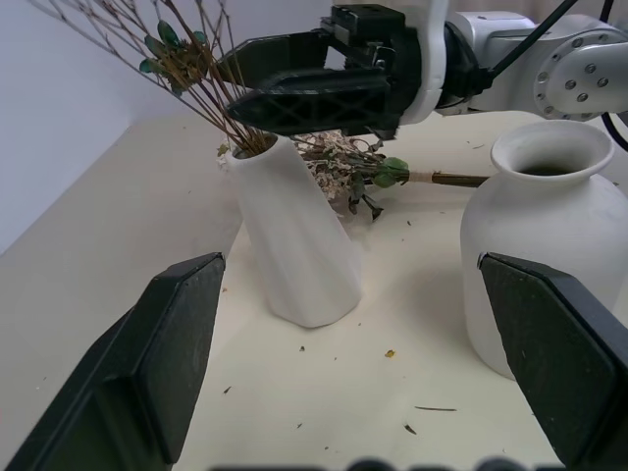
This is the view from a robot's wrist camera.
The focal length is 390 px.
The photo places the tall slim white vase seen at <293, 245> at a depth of 255 millimetres.
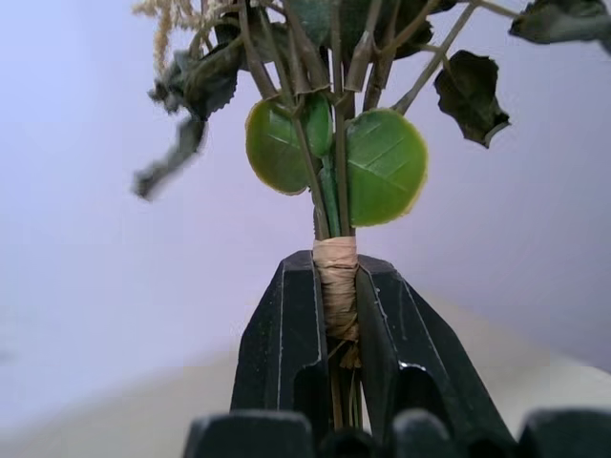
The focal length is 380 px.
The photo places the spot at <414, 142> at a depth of 92 millimetres.
